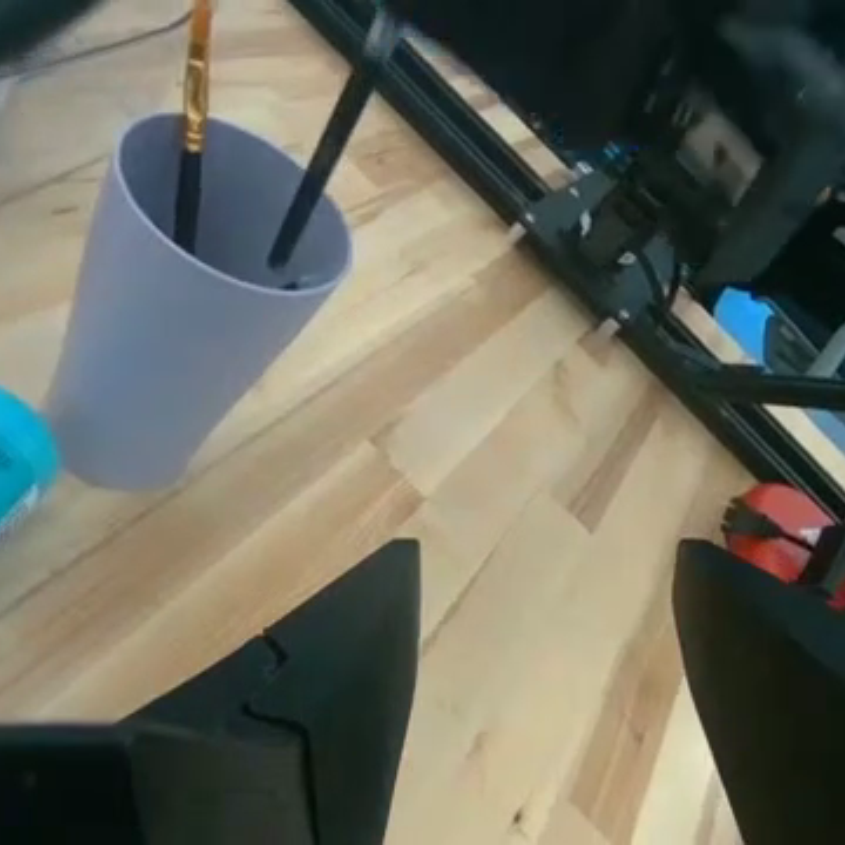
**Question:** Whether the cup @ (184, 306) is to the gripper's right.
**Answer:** No

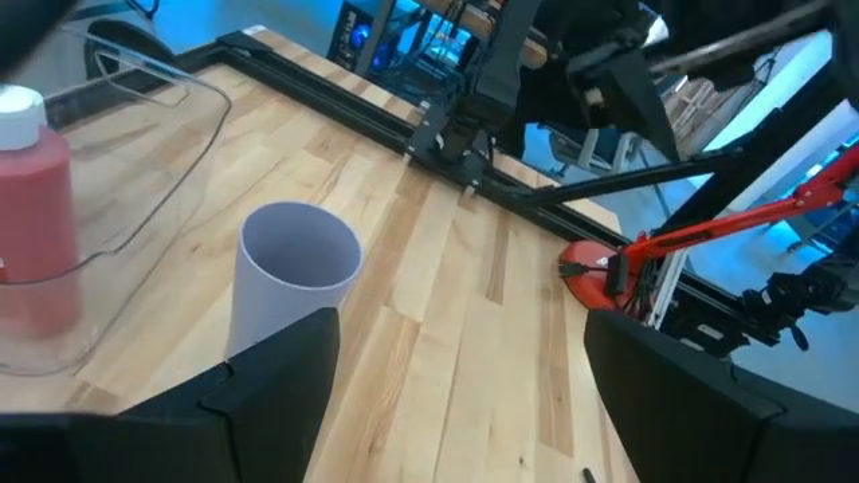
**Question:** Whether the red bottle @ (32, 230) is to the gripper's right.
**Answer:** No

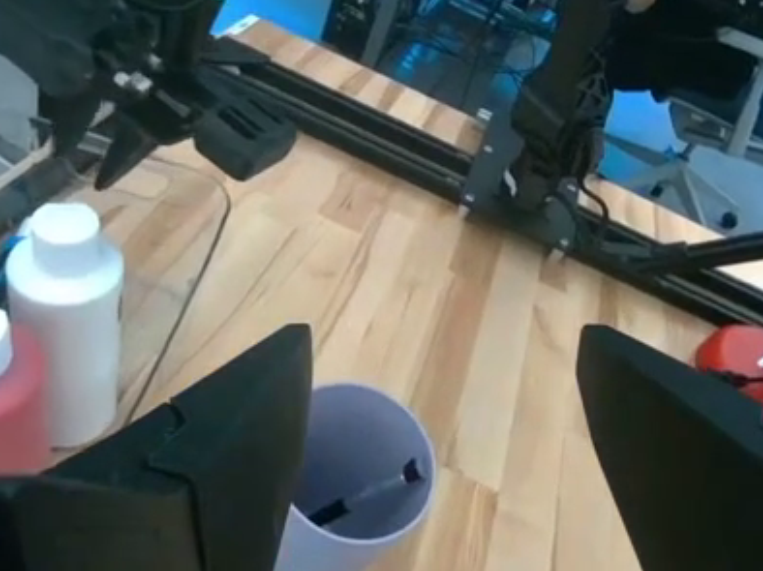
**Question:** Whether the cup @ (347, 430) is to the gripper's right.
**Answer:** No

